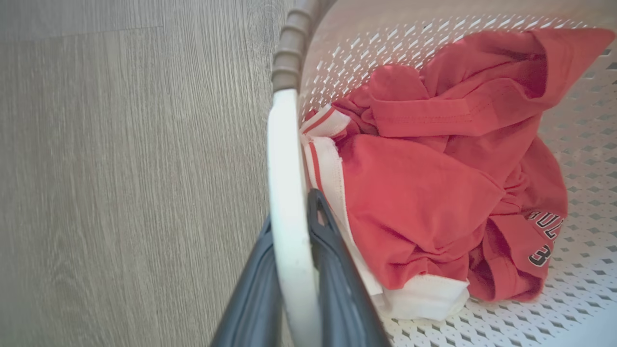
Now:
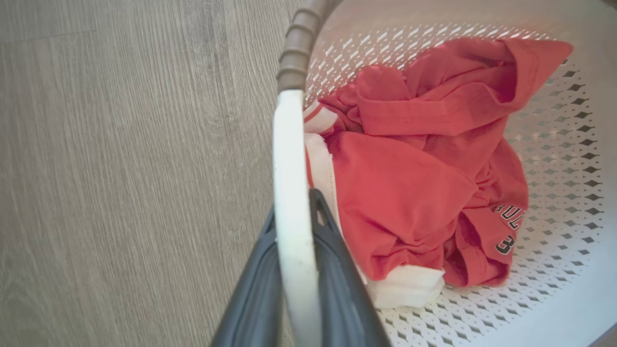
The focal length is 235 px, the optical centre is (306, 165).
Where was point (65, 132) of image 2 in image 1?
[127, 121]
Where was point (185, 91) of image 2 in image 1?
[243, 89]
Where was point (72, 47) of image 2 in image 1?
[140, 41]
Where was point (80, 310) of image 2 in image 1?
[123, 297]
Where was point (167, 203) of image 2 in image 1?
[217, 197]
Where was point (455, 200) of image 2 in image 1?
moved
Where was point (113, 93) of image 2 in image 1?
[175, 87]
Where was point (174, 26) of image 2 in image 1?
[236, 26]
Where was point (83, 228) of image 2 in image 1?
[135, 216]
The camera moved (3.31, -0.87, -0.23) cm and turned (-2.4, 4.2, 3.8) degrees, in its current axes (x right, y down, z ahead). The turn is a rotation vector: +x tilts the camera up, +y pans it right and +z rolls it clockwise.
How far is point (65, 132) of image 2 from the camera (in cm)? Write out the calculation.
Same point in image 1: (127, 121)
Lens distortion: too large to triangulate
Estimated depth ≈ 20.7 cm
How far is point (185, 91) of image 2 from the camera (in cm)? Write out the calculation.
Same point in image 1: (243, 89)
Lens distortion: small
With the camera's turn undone = (243, 89) rotated by (2.4, -4.2, -3.8) degrees = (218, 81)
Shift in x = 218 - 185 = 33 px
Pixels from centre = 218 - 306 = -88 px
Depth = (focal length · move right - pixels from centre · move ahead) / shift = (235 · 3.31 - (-88) · (-0.23)) / 33 = (777.85 - 20.24) / 33 = 757.61 / 33 = 23.0 cm
